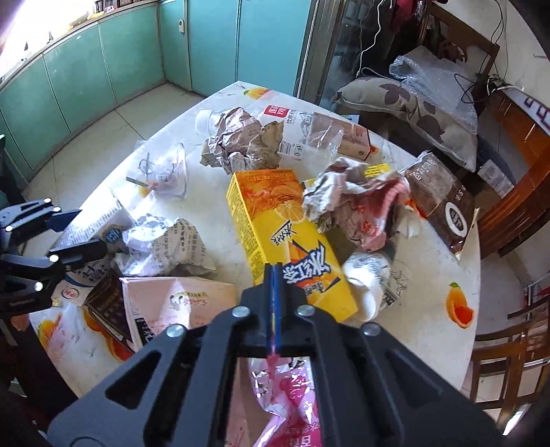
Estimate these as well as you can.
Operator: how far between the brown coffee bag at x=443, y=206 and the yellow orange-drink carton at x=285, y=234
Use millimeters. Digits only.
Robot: 224
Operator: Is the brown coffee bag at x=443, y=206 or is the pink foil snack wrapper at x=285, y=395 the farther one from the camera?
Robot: brown coffee bag
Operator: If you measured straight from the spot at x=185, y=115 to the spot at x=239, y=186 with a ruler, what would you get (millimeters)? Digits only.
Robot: 214
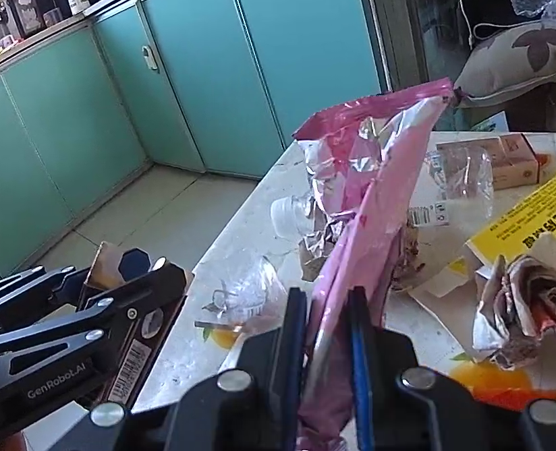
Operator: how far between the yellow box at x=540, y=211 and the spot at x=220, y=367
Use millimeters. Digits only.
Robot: 231
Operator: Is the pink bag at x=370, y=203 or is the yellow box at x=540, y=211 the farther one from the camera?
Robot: yellow box
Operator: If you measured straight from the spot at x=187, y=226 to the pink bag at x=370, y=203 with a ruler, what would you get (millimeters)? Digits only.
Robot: 1223
